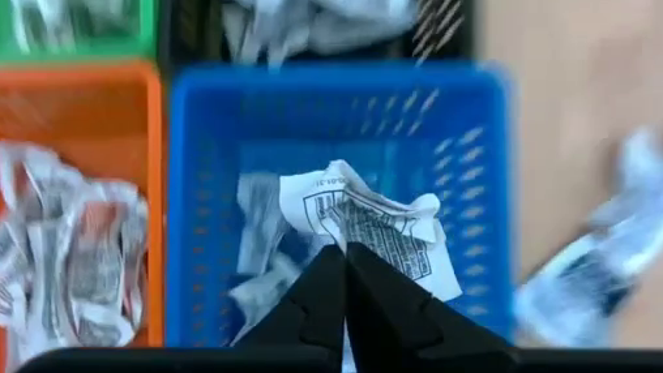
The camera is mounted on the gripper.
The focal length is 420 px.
Question: In this image, is pixel (591, 39) over 100 millimeters away from the camera?
Answer: yep

Question: Is pixel (580, 150) nearer to the point the photo was taken from than pixel (16, 114)?
Answer: nope

Question: What is the depth value of the blue bin located at (206, 120)?
Answer: 157 millimeters

Question: How far off is pixel (394, 4) from whoever took this picture?
Answer: 173 millimeters

Question: Checking: how far is the blue bin located at (206, 120) from pixel (116, 341)?
Answer: 100 millimeters

